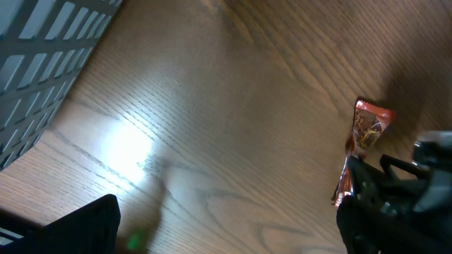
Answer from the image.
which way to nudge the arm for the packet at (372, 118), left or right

That's right.

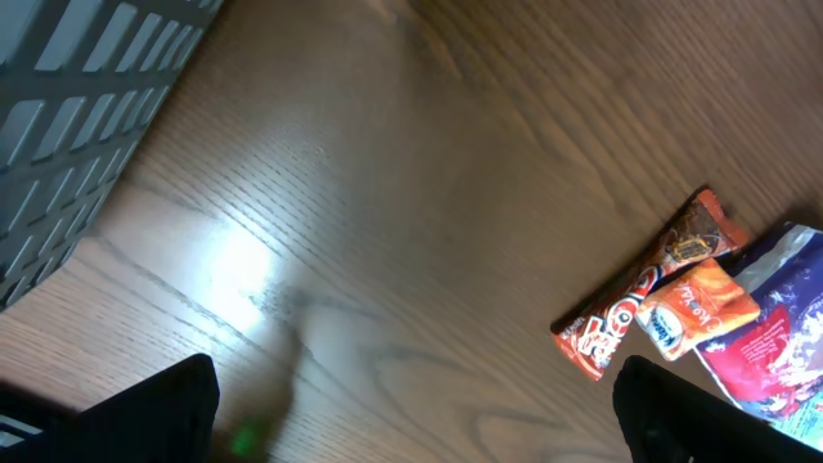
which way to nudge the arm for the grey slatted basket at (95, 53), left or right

That's left.

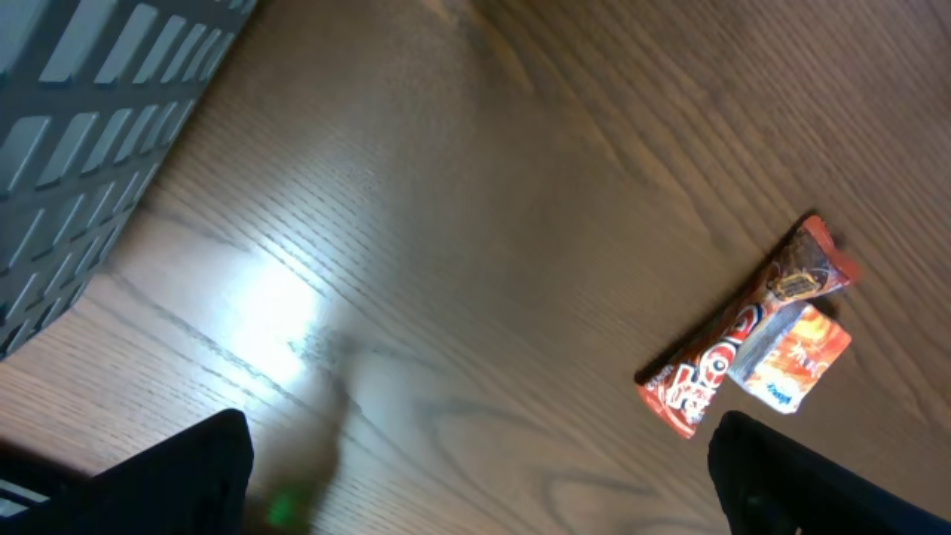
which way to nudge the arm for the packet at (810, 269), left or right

That's right.

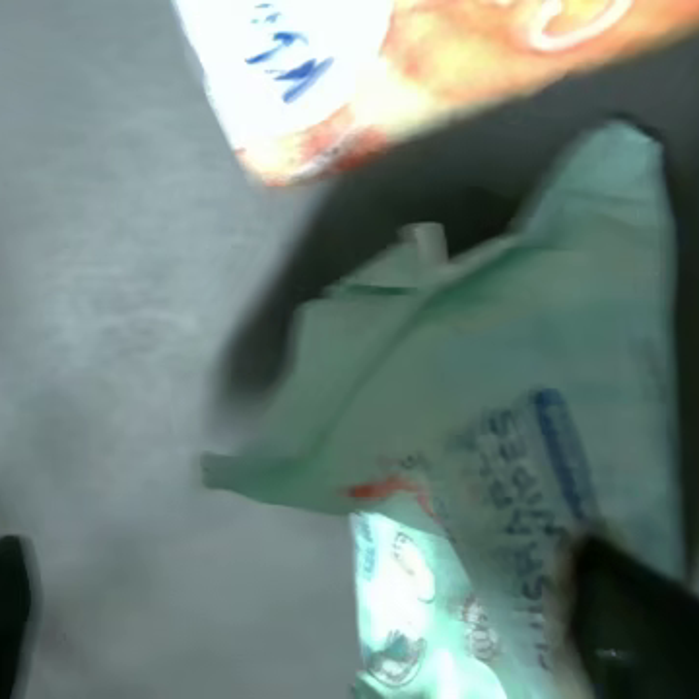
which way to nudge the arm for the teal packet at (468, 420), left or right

That's right.

